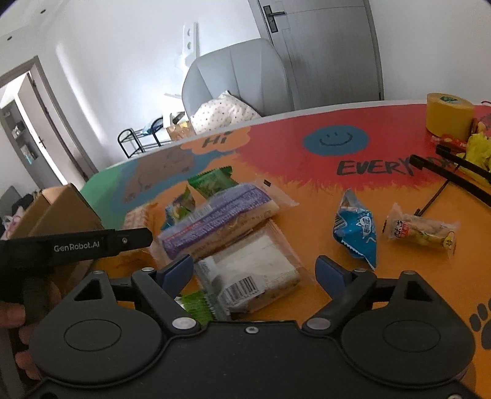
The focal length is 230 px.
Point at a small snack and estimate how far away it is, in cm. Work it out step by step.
Location: (208, 183)
Endpoints: (196, 189), (230, 176)
Apparent span = √((230 − 196)² + (189 − 176)²) = 36 px
Actual span ≈ 4.1 cm
Distance from the camera = focal length × actual span / apparent span = 230 × 4.1 / 36 = 26.2 cm
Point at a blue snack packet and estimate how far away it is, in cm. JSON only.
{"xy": [353, 230], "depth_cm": 14.8}
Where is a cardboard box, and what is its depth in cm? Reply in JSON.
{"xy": [60, 209], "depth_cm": 20.8}
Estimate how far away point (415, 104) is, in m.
0.32
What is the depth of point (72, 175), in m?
2.48
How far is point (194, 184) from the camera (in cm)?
25.3
